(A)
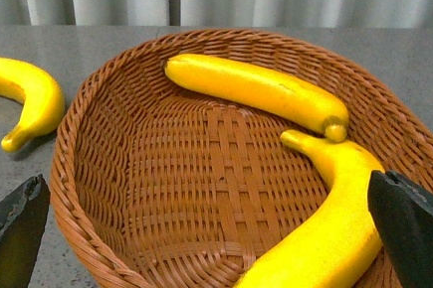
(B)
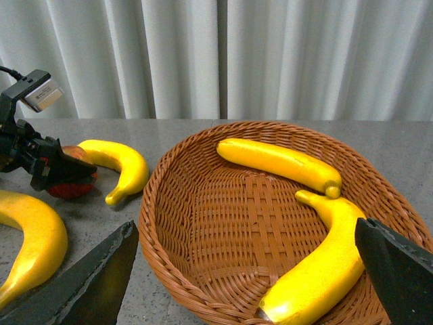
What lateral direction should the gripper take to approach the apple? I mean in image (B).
Left
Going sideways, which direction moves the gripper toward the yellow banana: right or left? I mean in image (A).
Right
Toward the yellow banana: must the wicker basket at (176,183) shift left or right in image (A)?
Right
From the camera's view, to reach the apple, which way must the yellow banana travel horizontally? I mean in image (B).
Left
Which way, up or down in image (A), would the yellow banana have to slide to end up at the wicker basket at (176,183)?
Down
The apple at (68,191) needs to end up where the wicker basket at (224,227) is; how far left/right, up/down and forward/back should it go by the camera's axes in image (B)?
Right: 8.2in / down: 1.5in / back: 1.7in
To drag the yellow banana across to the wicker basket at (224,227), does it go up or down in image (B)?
Down
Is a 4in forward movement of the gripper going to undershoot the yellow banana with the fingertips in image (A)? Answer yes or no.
Yes
